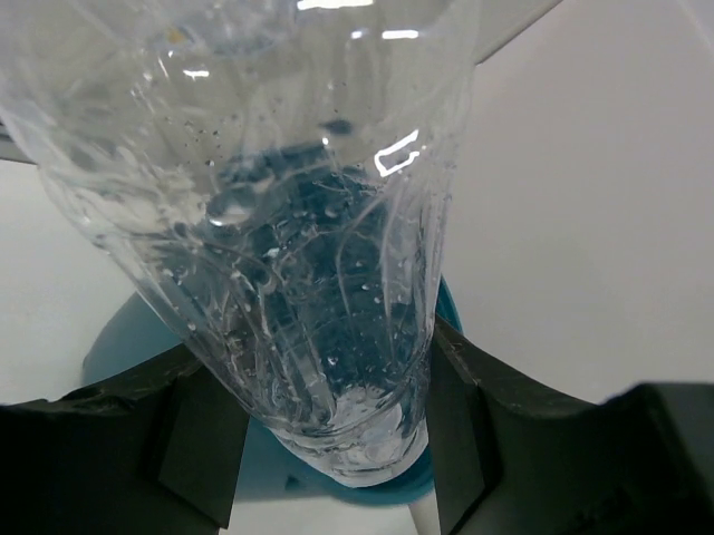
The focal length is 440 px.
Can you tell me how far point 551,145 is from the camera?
54.0cm

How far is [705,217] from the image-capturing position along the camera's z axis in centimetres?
44.5

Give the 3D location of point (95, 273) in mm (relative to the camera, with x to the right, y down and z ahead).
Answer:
(-269, 2, 448)

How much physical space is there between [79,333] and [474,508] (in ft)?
1.44

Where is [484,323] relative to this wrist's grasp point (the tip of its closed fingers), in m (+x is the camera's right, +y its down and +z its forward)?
(0.178, 0.054, 0.440)

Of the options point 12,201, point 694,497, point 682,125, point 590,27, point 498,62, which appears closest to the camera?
point 694,497

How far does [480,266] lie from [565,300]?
116 millimetres

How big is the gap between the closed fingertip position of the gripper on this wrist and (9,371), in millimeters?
359

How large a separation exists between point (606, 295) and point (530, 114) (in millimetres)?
245

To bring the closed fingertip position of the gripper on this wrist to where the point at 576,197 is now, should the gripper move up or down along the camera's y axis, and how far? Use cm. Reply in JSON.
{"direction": "up", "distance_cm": 10.5}

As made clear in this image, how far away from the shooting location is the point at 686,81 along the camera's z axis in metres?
0.46

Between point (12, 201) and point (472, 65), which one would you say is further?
point (472, 65)

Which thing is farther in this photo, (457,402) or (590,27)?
(590,27)

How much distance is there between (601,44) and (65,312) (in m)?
0.65

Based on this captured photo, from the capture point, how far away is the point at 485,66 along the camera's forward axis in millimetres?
596

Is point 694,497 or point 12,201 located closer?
point 694,497

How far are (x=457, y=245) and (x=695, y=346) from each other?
0.29m

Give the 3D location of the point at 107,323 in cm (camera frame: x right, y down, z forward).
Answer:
(-24.3, 5.1, 42.4)

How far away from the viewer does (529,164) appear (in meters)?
0.56

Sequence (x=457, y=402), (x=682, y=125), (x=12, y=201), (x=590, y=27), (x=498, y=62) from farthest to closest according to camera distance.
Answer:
(x=498, y=62), (x=590, y=27), (x=682, y=125), (x=12, y=201), (x=457, y=402)

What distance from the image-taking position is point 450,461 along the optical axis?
98mm

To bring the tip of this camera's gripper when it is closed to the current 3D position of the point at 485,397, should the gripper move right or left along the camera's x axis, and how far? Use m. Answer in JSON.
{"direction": "right", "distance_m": 0.029}

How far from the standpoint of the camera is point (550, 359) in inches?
21.07

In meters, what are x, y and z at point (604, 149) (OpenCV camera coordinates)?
(0.287, -0.141, 0.504)

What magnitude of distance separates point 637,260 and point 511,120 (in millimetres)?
233

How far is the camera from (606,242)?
0.50m

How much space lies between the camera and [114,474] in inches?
2.46
